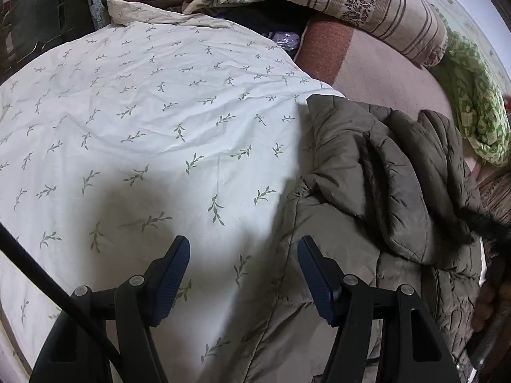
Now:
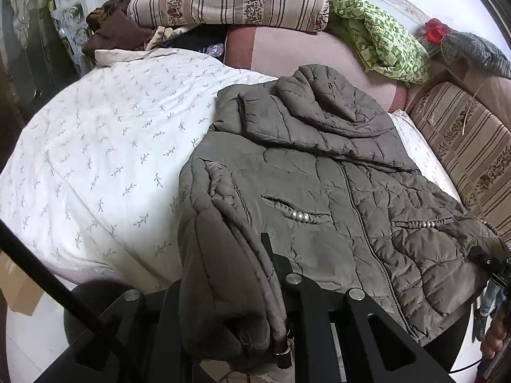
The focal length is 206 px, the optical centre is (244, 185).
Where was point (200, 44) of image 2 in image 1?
[266, 26]
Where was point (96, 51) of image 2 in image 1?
[109, 1]
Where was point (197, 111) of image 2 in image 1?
[254, 164]
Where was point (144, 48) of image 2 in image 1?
[181, 9]
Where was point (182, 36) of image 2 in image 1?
[242, 8]
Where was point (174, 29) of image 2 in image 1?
out of view
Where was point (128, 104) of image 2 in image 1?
[119, 103]
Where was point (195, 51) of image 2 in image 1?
[258, 33]
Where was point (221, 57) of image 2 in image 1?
[292, 54]
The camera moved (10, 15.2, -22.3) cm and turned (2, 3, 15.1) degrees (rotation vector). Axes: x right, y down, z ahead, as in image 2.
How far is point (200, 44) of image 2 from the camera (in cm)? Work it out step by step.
Same point in image 1: (266, 26)
Lens distortion: too large to triangulate
Depth ≈ 65.2 cm
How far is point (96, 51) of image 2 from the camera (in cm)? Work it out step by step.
Same point in image 1: (109, 1)
Lens distortion: too large to triangulate
Depth ≈ 45.8 cm
